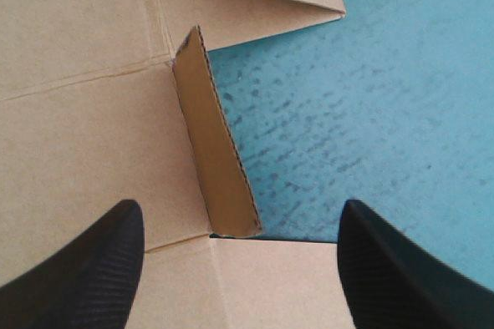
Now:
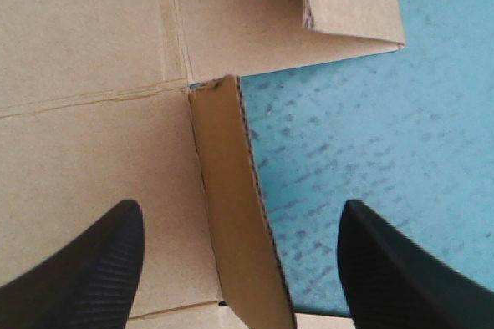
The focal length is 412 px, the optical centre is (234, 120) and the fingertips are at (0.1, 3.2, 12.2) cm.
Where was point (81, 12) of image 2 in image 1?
[79, 5]
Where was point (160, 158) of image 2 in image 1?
[153, 120]
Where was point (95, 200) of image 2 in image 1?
[102, 159]
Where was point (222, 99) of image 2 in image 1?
[192, 53]
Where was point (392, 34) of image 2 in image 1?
[329, 2]
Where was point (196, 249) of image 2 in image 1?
[187, 192]
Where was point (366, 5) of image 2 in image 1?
out of view
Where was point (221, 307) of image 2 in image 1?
[211, 239]
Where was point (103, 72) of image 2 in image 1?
[100, 53]
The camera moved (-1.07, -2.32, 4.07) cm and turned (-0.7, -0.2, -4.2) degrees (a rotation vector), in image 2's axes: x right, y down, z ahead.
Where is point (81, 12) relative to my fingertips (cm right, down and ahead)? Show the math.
Match in image 1: (79, 5)
Lens distortion: small
With the camera's turn undone = (79, 5) rotated by (0.7, 0.2, 4.2) degrees = (89, -11)
Disparity in y = -11 - 12 = -23 px
Pixels from centre = -11 - 120 = -131 px
Depth = (focal length * move down - pixels from centre * move ahead) / disparity = (412 * (-2.32) - (-131) * 4.07) / (-23) = (-955.84 - (-533.17)) / (-23) = -422.67 / (-23) = 18.4 cm
Right of the camera = (x - centre x) * depth / focal length = (81 - 234) * 18.4 / 412 = -6.8 cm
Down from the camera = (y - centre y) * depth / focal length = (12 - 120) * 18.4 / 412 = -4.8 cm
From the fingertips = (right, down, depth) - fingertips = (-6.8, -4.8, 18.4) - (0.1, 3.2, 12.2) = (-6.9, -8.0, 6.2) cm
Between the fingers? no
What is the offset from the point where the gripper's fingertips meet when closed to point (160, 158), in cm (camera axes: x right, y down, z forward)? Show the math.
Match in image 1: (153, 120)
Lens distortion: small
With the camera's turn undone = (153, 120) rotated by (0.7, 0.2, 4.2) degrees = (155, 109)
Disparity in y = 109 - 158 = -49 px
Pixels from centre = 109 - 120 = -11 px
Depth = (focal length * move down - pixels from centre * move ahead) / disparity = (412 * (-2.32) - (-11) * 4.07) / (-49) = (-955.84 - (-44.77)) / (-49) = -911.07 / (-49) = 18.6 cm
Right of the camera = (x - centre x) * depth / focal length = (160 - 234) * 18.6 / 412 = -3.3 cm
Down from the camera = (y - centre y) * depth / focal length = (158 - 120) * 18.6 / 412 = 1.7 cm
From the fingertips = (right, down, depth) - fingertips = (-3.3, 1.7, 18.6) - (0.1, 3.2, 12.2) = (-3.4, -1.5, 6.4) cm
Between the fingers? no
